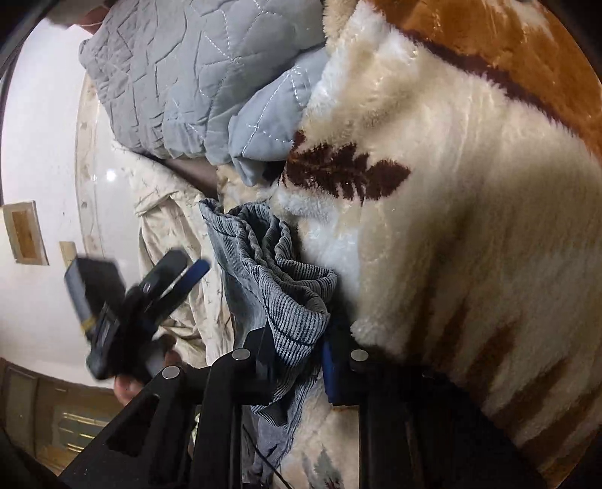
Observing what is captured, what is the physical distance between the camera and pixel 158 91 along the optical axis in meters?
0.163

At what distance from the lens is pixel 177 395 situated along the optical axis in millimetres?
55

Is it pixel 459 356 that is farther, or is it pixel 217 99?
pixel 217 99

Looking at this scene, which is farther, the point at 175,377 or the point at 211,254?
the point at 211,254

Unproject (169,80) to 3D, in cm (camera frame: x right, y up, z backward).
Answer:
(-11.5, 15.1, -13.7)

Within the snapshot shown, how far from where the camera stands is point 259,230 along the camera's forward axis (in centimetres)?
15.0

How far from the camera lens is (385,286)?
0.083 metres

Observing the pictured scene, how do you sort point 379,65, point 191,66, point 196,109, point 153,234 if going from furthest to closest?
point 153,234 > point 196,109 > point 191,66 > point 379,65

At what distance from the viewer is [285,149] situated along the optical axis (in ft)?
0.371

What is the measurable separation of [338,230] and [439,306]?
0.062 meters

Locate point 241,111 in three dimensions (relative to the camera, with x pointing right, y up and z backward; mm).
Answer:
(-36, 86, -121)

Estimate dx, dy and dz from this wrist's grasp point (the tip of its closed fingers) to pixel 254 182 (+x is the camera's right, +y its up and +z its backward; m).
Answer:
(-0.031, 0.083, -0.021)

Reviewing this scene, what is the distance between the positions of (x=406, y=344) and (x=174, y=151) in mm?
284

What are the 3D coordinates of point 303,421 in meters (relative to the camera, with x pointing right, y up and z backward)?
(0.002, -0.103, -0.112)

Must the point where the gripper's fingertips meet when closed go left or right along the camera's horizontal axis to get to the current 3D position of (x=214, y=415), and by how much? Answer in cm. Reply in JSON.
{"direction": "left", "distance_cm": 2.5}

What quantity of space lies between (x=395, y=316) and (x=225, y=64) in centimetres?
14.8

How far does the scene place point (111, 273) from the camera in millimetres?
200

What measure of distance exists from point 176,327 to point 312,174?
0.693 metres

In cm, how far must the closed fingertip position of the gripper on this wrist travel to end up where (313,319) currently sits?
4.2

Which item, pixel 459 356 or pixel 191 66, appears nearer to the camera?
pixel 459 356

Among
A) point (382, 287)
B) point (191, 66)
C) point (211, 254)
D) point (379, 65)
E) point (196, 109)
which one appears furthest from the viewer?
point (211, 254)

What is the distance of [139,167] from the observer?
374 millimetres

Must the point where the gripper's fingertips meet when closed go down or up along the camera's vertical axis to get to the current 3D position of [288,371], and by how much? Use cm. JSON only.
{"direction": "down", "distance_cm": 1.8}

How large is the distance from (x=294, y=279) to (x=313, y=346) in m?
0.037

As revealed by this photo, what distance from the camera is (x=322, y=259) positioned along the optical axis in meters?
0.124

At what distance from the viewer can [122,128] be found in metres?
0.308

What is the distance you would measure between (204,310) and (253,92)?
562 mm
